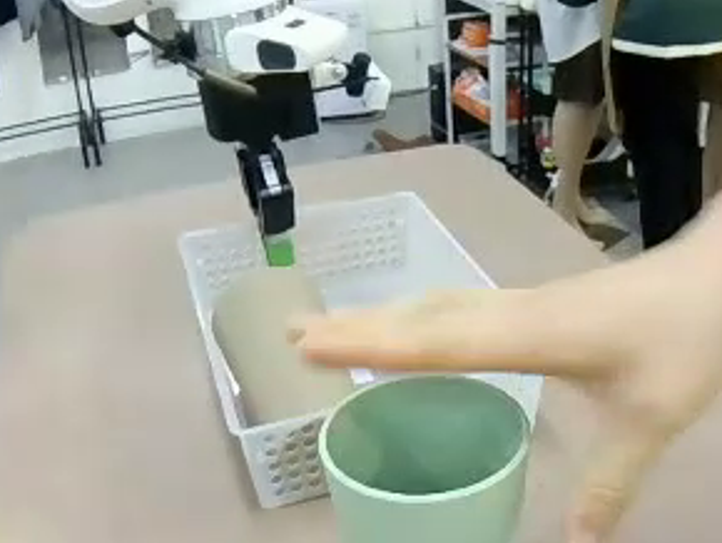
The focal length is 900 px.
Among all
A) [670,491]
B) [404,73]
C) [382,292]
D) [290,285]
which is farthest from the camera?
[404,73]

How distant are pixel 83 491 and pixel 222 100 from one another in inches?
12.03

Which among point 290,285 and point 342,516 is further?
point 290,285

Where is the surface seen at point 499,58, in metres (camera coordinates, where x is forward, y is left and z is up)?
(3.146, -0.479, 0.763)

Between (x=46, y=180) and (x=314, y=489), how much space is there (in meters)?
3.620

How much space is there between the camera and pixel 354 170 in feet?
3.677

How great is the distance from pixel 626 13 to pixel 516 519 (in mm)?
1782

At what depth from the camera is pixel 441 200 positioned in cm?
101.3

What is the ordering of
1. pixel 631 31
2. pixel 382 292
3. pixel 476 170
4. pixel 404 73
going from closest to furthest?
pixel 382 292 → pixel 476 170 → pixel 631 31 → pixel 404 73

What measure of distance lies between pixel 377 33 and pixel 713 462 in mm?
4004

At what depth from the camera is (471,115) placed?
3.836 meters

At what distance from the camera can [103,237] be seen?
994mm

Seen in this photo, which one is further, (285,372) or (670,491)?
(285,372)

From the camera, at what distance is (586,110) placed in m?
2.539

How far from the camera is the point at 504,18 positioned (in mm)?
3117

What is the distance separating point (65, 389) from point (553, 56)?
82.99 inches

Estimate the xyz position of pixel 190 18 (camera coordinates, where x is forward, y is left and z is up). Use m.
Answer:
(0.654, 0.130, 0.189)

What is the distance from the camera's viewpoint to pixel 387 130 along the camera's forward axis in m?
4.149

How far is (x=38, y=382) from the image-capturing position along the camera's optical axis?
2.403 ft

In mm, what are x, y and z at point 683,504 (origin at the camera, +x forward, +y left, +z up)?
(527, -200, -145)

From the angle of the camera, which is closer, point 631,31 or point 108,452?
point 108,452

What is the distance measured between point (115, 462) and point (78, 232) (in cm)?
45.8

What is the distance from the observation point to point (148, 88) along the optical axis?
417.1cm
